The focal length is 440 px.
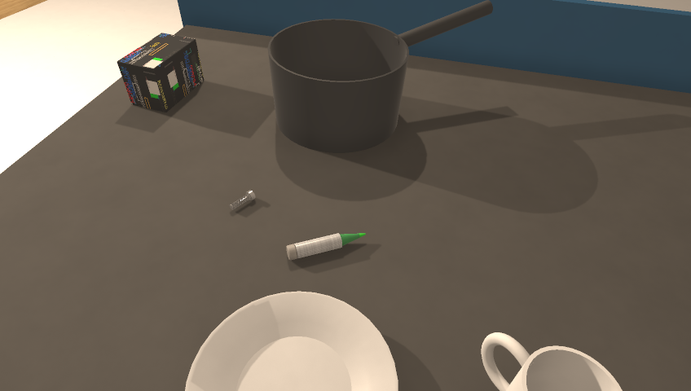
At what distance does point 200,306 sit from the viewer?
1.448 ft

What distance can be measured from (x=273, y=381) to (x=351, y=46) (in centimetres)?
53.3

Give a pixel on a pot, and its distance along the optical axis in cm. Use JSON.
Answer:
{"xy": [346, 58], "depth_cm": 73.3}

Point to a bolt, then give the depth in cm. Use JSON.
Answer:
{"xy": [243, 199], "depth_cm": 54.2}

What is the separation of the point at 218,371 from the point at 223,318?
61 millimetres

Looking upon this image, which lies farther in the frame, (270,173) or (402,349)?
(270,173)

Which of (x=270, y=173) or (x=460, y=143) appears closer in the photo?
(x=270, y=173)

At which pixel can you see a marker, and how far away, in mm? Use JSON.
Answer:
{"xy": [320, 245], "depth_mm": 486}

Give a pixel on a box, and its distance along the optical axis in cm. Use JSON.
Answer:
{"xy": [161, 72], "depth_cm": 65.5}

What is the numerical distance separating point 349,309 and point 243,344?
0.341ft

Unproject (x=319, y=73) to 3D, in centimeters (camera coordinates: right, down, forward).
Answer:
(-4.5, -20.8, 74.6)

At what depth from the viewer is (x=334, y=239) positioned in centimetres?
49.0

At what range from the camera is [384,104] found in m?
0.60

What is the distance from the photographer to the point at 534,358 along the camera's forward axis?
1.048ft

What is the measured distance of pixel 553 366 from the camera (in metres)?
0.34

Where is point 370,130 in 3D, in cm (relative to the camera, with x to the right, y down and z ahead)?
(3.5, -9.2, 61.7)

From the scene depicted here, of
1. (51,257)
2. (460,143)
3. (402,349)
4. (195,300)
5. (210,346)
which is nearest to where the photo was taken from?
(210,346)

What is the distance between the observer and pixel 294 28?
2.205ft

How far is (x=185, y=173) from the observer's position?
58.6cm

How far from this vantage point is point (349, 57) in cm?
73.1

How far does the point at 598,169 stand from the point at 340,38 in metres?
0.44
